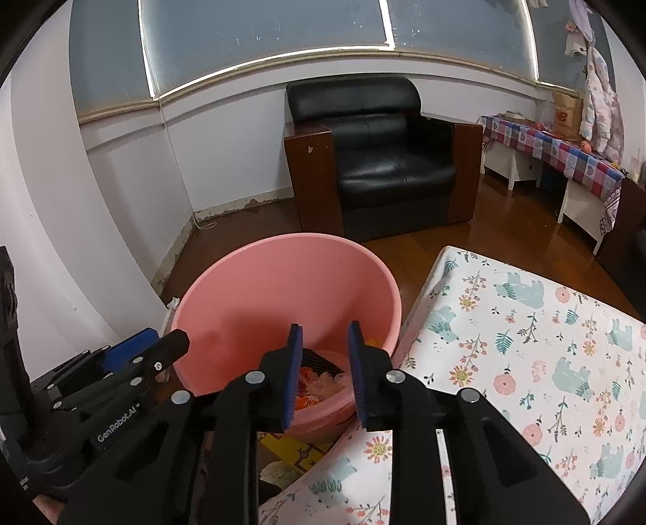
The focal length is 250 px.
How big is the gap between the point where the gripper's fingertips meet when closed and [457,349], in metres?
0.14

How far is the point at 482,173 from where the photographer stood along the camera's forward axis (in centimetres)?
176.1

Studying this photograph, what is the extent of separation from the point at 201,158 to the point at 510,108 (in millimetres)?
2550

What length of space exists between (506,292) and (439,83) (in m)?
1.81

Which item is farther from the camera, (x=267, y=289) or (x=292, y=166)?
(x=292, y=166)

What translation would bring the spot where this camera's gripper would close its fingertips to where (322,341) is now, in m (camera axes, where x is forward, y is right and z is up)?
(0.280, -0.003, -0.091)

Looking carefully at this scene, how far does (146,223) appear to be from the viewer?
1.08 meters

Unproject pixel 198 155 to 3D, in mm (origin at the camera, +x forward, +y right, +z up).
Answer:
(1427, -857, 757)

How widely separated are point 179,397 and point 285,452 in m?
0.34

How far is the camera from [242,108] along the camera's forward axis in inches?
50.97

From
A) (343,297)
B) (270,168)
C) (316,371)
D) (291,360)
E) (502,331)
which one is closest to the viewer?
(291,360)

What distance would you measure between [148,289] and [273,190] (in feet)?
3.85

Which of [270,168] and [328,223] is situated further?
[270,168]

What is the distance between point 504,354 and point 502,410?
0.06 m

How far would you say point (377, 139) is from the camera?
49.03 inches

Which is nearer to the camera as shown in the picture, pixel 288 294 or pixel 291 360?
pixel 291 360

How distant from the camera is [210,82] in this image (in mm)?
1105

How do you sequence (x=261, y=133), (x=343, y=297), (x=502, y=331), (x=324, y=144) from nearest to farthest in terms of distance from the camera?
(x=502, y=331), (x=343, y=297), (x=324, y=144), (x=261, y=133)

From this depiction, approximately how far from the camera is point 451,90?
51.55 inches

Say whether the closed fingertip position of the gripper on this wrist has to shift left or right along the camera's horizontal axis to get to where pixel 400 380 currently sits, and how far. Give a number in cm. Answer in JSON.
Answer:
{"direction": "right", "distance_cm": 2.5}

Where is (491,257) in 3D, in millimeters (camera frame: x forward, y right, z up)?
(972, 784, 43)

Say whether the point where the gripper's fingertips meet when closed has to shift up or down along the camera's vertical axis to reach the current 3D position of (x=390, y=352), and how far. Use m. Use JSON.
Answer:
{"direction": "down", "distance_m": 0.025}

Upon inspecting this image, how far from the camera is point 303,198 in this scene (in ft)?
3.21

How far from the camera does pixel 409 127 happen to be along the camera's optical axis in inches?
48.21

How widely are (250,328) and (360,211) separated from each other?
0.82 m

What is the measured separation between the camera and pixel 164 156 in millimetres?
1263

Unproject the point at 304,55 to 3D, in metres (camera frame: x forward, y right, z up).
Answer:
(1.096, -0.117, 1.270)
